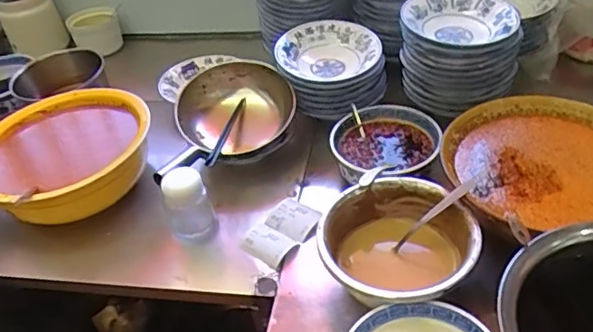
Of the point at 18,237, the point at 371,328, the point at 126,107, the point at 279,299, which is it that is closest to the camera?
the point at 371,328

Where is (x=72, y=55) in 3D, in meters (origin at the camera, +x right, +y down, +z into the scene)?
(-0.473, -0.234, 1.181)

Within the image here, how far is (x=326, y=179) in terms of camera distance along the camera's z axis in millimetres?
990

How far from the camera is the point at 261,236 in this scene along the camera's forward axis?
0.87 m

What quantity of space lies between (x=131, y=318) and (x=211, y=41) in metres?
0.68

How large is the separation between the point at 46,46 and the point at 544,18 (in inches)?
45.89

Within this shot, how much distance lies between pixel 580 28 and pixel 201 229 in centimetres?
81.2

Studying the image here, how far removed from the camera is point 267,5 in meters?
1.16

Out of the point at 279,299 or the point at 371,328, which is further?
the point at 279,299

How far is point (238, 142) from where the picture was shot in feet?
3.39

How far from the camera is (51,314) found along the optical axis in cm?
116.0

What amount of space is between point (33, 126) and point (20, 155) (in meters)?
0.06

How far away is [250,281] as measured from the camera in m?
0.83

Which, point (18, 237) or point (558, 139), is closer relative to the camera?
point (558, 139)

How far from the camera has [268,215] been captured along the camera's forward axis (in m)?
0.91

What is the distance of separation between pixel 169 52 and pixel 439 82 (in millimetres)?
722

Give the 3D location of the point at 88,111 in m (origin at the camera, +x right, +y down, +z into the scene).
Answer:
(-0.401, -0.105, 1.075)

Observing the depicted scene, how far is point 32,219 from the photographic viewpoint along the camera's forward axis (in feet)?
3.02

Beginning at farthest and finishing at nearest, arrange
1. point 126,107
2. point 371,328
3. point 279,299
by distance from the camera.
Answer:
point 126,107 → point 279,299 → point 371,328

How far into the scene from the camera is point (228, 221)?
0.96m

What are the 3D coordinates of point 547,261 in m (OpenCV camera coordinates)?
(0.295, 0.112, 0.658)

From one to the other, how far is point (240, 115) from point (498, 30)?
483 millimetres
